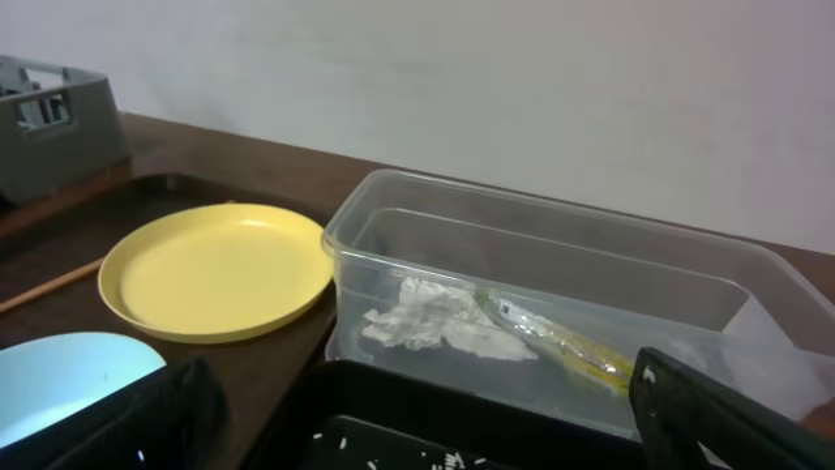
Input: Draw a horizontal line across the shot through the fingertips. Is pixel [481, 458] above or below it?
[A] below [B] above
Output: A
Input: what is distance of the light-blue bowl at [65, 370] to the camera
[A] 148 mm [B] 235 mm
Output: B
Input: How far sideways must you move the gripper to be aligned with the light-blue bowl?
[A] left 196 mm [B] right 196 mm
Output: A
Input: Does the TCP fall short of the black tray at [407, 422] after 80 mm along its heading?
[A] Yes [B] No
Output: A
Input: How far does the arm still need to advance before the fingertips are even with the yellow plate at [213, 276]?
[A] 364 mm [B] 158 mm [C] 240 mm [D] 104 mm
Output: C
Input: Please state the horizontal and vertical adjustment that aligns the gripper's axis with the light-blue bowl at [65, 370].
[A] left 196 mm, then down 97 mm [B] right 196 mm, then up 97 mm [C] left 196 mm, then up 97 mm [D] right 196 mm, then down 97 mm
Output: A
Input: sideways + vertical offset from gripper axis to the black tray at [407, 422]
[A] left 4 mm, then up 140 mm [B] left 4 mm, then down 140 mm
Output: B
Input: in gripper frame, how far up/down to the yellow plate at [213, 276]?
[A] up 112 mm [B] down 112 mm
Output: B
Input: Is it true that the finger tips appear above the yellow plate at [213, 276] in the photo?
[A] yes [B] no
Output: B
